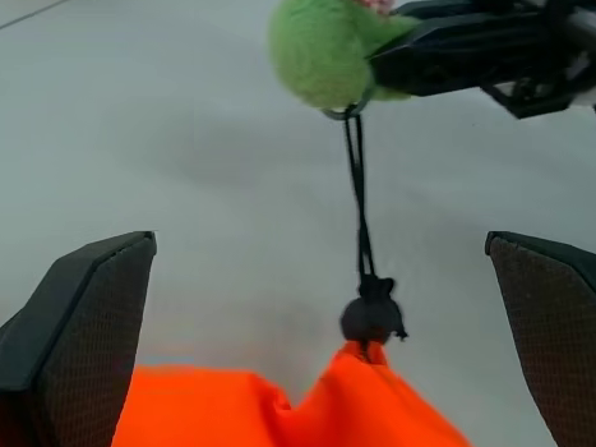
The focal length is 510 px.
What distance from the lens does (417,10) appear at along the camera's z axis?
18.9 centimetres

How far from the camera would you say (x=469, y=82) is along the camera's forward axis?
19.3 centimetres

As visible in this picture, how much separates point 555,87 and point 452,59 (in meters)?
0.056

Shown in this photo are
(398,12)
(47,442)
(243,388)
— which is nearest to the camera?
(47,442)

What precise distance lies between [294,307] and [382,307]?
0.055m

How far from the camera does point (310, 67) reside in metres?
0.156

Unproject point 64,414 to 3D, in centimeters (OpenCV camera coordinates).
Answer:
(-3.0, 2.4, 6.3)

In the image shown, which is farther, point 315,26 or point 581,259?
point 315,26

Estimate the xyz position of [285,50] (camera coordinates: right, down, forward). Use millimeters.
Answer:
(-4, -54, 155)

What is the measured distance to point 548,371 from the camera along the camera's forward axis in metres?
0.085

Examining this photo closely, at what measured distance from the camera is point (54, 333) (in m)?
0.063

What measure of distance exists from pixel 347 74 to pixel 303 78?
15mm

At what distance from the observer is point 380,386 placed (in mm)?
135

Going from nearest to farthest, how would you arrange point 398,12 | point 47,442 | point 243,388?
1. point 47,442
2. point 243,388
3. point 398,12

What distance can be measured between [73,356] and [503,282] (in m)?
0.077

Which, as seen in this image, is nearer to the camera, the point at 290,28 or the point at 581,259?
the point at 581,259

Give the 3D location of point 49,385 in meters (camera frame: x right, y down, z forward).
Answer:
(-0.030, 0.020, 0.060)

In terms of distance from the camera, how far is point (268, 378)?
0.162 m

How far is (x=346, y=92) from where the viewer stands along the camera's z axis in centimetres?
16.3

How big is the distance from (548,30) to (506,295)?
0.457ft

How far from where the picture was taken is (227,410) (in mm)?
139

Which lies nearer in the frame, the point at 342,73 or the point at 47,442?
the point at 47,442

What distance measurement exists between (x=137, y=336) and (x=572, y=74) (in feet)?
0.642
